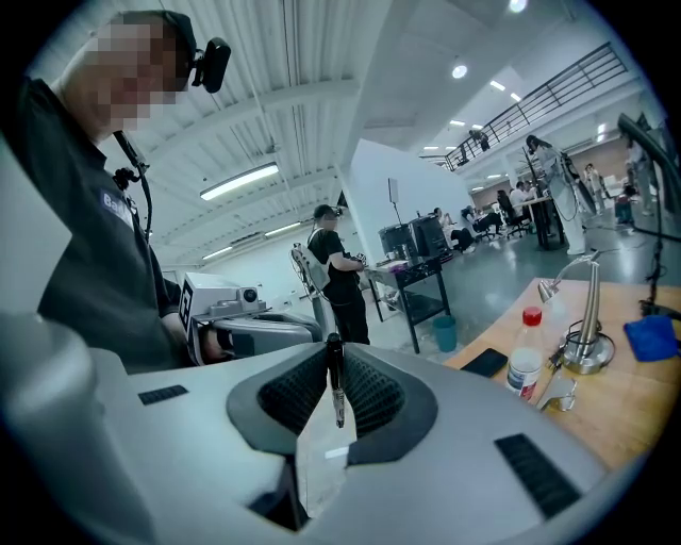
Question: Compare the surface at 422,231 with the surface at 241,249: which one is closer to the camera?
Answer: surface at 422,231

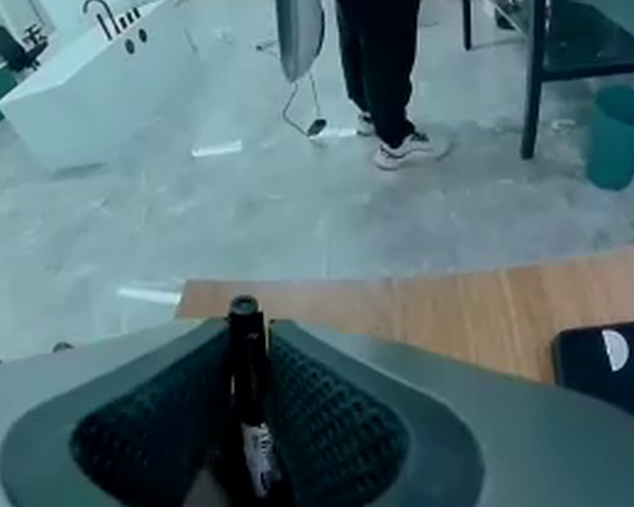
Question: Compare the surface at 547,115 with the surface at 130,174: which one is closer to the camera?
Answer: surface at 547,115

